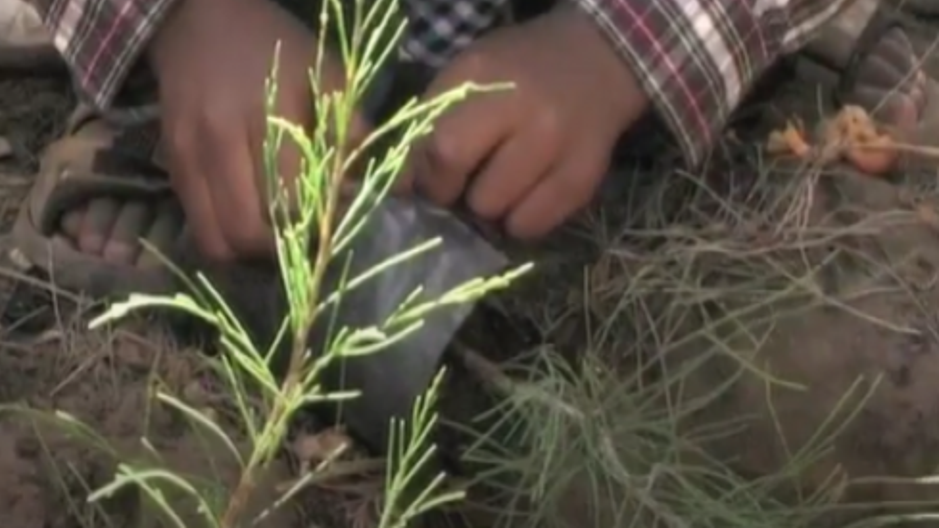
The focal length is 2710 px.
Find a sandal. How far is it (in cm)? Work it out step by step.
Pixel: (106, 198)
Edges: (75, 114), (120, 292)
Span in the image = sqrt((120 - 75)^2 + (292 - 114)^2) = 184 px
Actual span: about 10.7 cm
Depth = focal length * actual span / span in the image = 2710 * 10.7 / 184 = 157.6 cm
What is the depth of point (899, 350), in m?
1.518
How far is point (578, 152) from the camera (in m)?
1.435
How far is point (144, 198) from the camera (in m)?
1.584
